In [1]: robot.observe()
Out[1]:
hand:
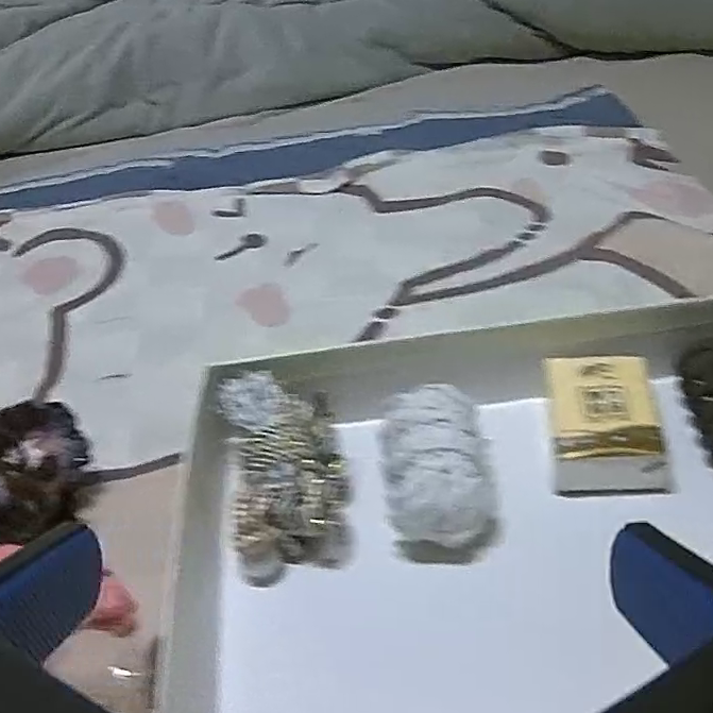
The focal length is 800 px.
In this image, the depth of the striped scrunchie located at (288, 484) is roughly 34.7 cm.
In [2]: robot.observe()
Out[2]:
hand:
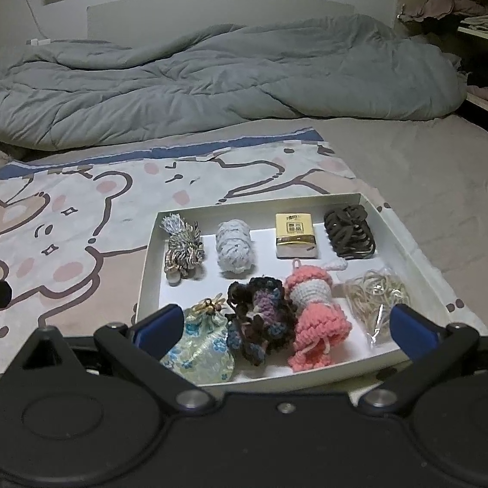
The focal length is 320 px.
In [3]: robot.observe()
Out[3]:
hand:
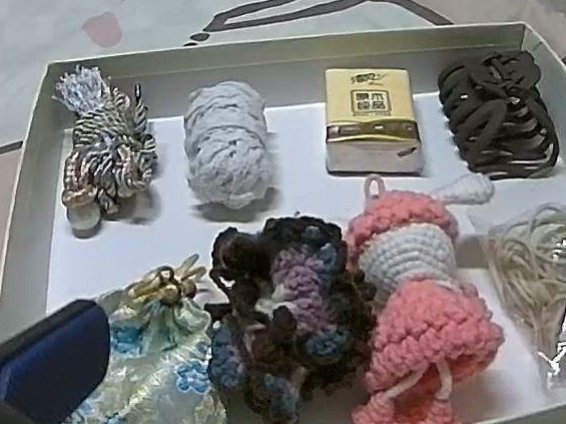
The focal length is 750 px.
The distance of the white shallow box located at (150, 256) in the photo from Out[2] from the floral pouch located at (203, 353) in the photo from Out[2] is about 15.5 cm.
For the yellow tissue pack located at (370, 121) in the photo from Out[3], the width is 5.3 cm.
